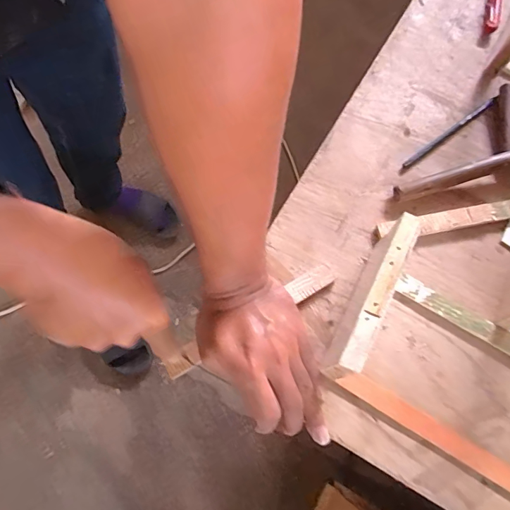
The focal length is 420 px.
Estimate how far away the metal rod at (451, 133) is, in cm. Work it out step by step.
Edges: (401, 169), (497, 97)
Actual size ≈ 14.3 cm
Size in pixels = √((497 − 401)² + (169 − 97)²) = 120 px
Depth = focal length × actual size / size in pixels = 420 × 14.3 / 120 = 50.0 cm
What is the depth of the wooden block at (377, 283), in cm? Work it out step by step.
Edges: (406, 213), (340, 368)
Actual size ≈ 15.6 cm
Size in pixels = √((406 − 340)² + (368 − 213)²) = 168 px
Depth = focal length × actual size / size in pixels = 420 × 15.6 / 168 = 39.0 cm
